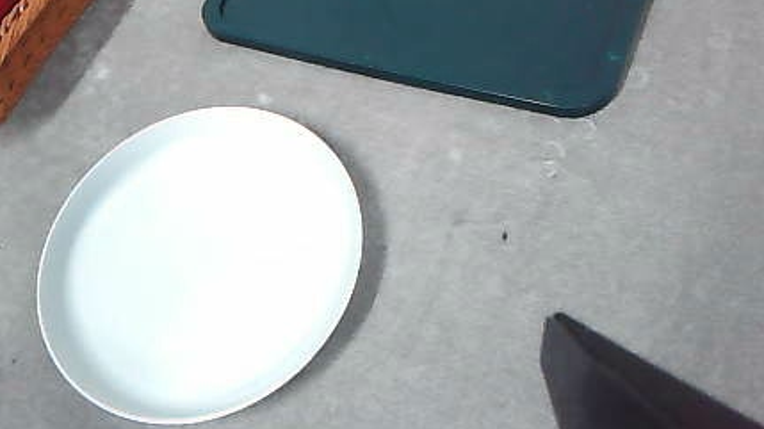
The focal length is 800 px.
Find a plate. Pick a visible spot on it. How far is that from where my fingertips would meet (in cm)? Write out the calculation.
Where the fingertips would meet: pixel (275, 341), depth ≈ 12.3 cm
Plate: pixel (202, 259), depth ≈ 44.6 cm
Ahead = object depth - fingertip depth = 44.6 - 12.3 = 32.3 cm
Right of the fingertips ≈ -3.8 cm
Down from the fingertips ≈ 3.2 cm
Distance = √(ahead² + right² + down²) = √(32.3² + (-3.8)² + 3.2²) = 32.7 cm
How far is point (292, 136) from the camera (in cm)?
46.1
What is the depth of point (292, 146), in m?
0.46
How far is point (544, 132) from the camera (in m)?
0.43
